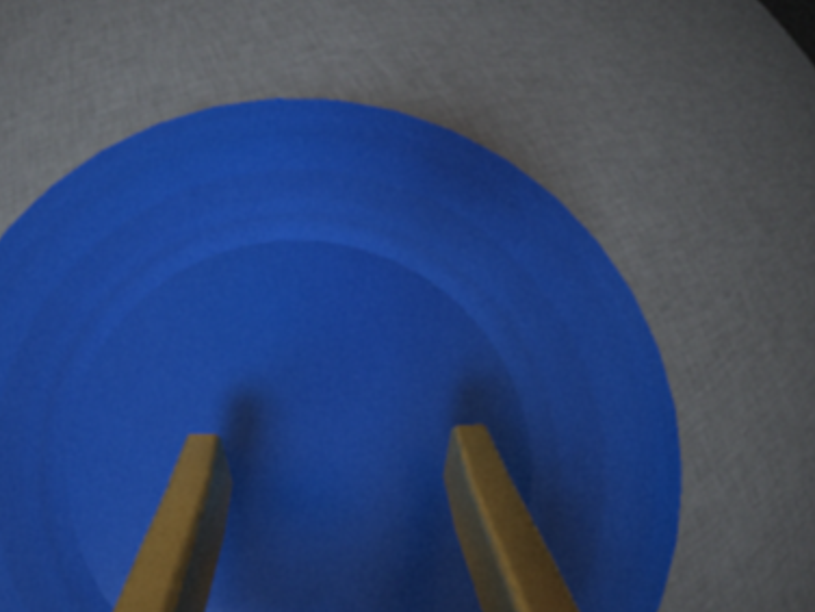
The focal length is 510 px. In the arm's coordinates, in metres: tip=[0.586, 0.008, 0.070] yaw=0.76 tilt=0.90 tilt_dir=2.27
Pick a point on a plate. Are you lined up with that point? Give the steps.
Plate: pixel (326, 413)
Going straight down, the gripper lands at: (332, 464)
Error right in the image ≈ -0.001 m
Error up in the image ≈ 0.016 m
Image right, in the arm's axes = (cos(yaw), sin(yaw)) = (cos(0.76), sin(0.76)) = (0.725, 0.689)
Image up, in the arm's axes = (-sin(yaw), cos(yaw)) = (-0.689, 0.725)
Move = error right × image right + error up × image up = -0.001 × (0.725, 0.689) + 0.016 × (-0.689, 0.725) = (-0.012, 0.011) m
New position = tip + move = (0.586, 0.008) + (-0.012, 0.011) = (0.574, 0.019) m
Length of the move = √((-0.012)² + 0.011²) = 0.016 m
Lined up (within 0.02 m)? 0.016 < 0.02, so yes
